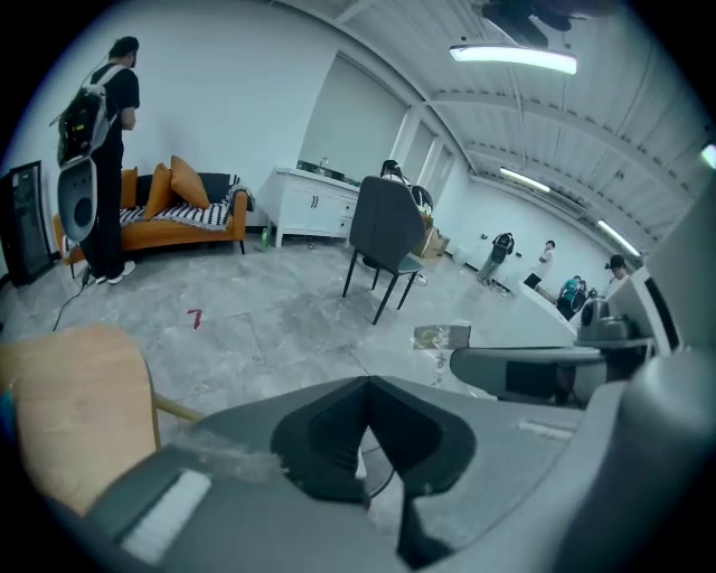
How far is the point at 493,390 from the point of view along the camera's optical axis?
0.293ft

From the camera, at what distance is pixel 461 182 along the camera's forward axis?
3694mm

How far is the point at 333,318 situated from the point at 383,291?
63.5 cm

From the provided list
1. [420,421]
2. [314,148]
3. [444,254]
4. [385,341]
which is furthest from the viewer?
[444,254]

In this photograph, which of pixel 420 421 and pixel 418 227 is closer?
pixel 420 421

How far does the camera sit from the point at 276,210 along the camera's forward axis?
1493mm

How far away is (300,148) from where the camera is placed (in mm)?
1500

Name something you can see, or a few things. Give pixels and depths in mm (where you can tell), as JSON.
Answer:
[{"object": "standing person", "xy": [107, 146]}, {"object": "orange sofa", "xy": [185, 233]}, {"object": "dark chair", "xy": [385, 229], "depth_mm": 785}]

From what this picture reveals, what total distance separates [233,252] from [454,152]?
15.037 feet

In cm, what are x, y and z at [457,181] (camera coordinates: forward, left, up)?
(354.5, -236.0, 280.8)

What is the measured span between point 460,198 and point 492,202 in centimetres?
90.5

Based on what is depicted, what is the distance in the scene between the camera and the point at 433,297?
178.9cm

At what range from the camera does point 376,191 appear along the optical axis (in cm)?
73.0

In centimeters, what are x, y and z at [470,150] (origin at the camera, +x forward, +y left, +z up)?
(269.6, -233.0, 311.2)

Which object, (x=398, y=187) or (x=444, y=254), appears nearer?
(x=398, y=187)

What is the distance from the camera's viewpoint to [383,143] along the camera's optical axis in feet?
7.066

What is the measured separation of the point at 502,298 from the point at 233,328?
4226 mm

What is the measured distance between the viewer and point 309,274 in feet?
4.479
